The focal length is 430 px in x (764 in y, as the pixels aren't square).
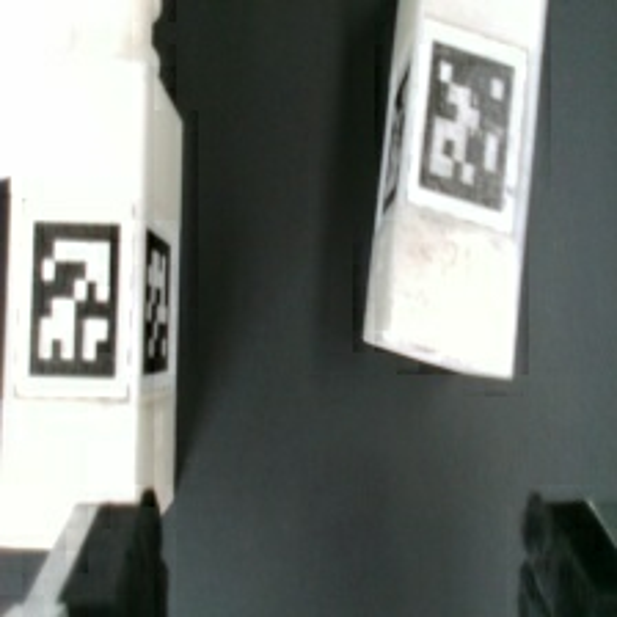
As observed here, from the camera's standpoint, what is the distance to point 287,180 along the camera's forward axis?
130 mm

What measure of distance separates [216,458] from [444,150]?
78 millimetres

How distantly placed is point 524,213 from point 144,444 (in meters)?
0.092

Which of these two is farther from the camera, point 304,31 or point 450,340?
point 304,31

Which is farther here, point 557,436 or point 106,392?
point 557,436

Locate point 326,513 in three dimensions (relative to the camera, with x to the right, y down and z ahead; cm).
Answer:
(0.4, 3.5, 12.7)

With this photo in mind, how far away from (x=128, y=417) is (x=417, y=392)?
7.9cm

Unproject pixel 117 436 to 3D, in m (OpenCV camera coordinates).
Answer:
(-0.043, 0.017, 0.097)

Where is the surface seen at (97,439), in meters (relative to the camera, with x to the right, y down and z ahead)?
(-0.048, 0.017, 0.097)

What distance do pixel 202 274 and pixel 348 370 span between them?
0.046m

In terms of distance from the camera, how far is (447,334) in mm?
99

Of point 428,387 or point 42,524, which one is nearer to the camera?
point 42,524

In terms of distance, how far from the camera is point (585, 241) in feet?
0.436

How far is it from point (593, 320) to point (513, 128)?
0.056 metres

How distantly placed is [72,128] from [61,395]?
0.034 m

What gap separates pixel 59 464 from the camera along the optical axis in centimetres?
9.6

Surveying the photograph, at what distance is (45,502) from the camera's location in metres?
0.096

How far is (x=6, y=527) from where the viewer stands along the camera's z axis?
0.095 meters

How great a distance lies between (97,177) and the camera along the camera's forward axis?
98 mm

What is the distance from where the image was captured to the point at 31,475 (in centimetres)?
9.6

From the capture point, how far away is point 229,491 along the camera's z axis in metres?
0.126
